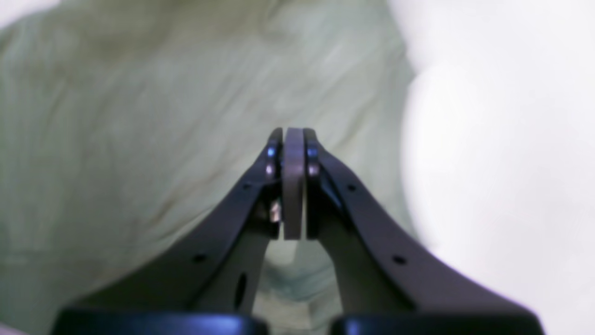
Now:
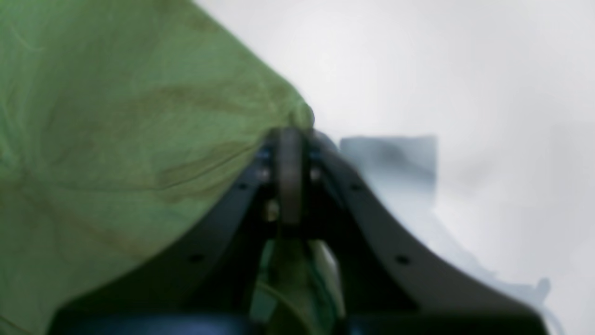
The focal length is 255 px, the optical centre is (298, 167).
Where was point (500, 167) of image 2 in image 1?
[404, 136]
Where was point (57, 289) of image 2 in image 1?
[115, 217]
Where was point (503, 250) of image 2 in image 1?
[407, 182]
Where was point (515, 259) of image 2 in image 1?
[414, 188]
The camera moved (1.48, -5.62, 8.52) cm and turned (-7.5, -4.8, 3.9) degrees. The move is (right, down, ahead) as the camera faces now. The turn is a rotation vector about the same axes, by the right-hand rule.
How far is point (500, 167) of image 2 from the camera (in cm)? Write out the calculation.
Match in image 1: (404, 136)
Lens distortion: small
Corrected for the turn = (404, 136) rotated by (7.5, 4.8, -3.9) degrees = (430, 91)
Disparity in y = 91 - 167 = -76 px
Pixels from centre = 91 - 167 = -76 px
Depth = (focal length * move down - pixels from centre * move ahead) / disparity = (255 * (-5.62) - (-76) * 8.52) / (-76) = (-1433.1 - (-647.52)) / (-76) = -785.58 / (-76) = 10.3 cm
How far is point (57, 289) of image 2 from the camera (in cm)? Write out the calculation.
Match in image 1: (115, 217)
Lens distortion: small
Corrected for the turn = (115, 217) rotated by (7.5, 4.8, -3.9) degrees = (151, 192)
Disparity in y = 192 - 289 = -97 px
Pixels from centre = 192 - 167 = 25 px
Depth = (focal length * move down - pixels from centre * move ahead) / disparity = (255 * (-5.62) - 25 * 8.52) / (-97) = (-1433.1 - 213) / (-97) = -1646.1 / (-97) = 17.0 cm
